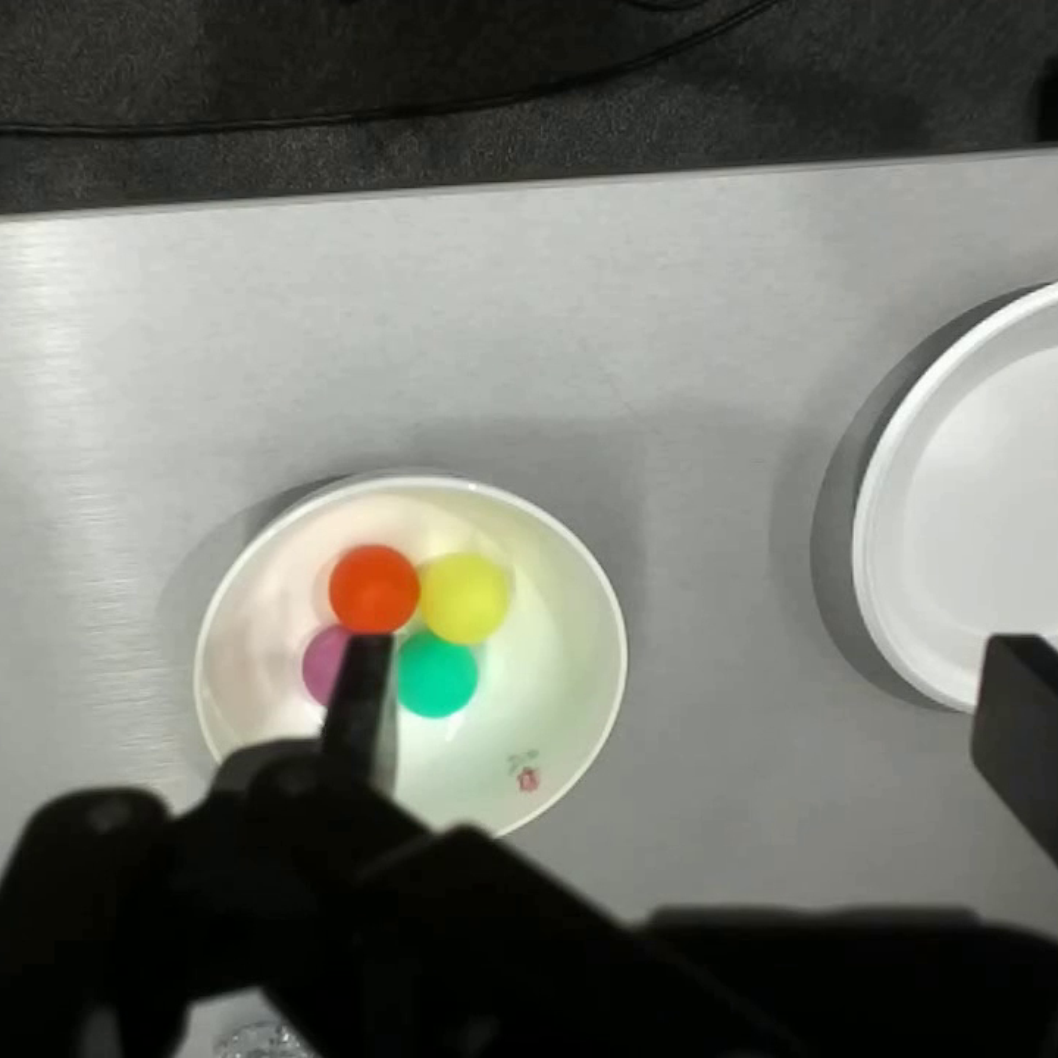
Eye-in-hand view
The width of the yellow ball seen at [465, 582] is 38 mm.
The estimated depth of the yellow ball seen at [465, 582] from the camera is 465 mm.
